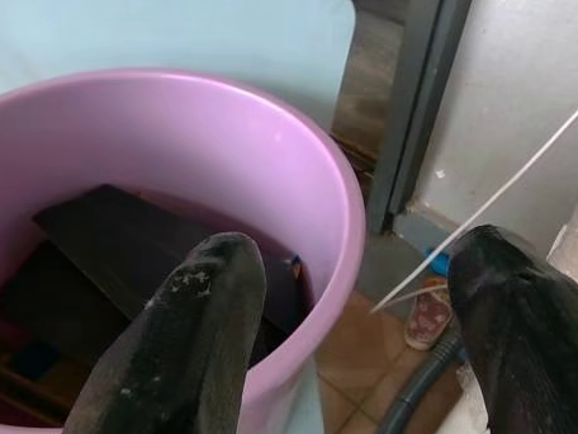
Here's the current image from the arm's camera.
* **the point at (421,171) z distance from camera:** 100.9 cm
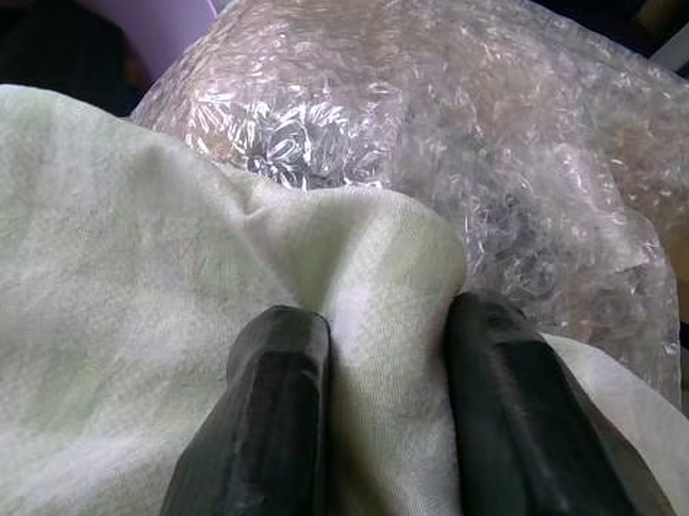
* **the point at (430,41) z distance from camera:** 16.6 cm
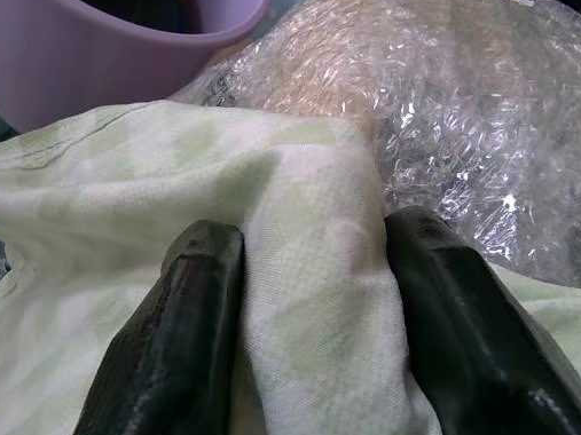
* **the point at (337,103) z distance from camera:** 13.8 cm
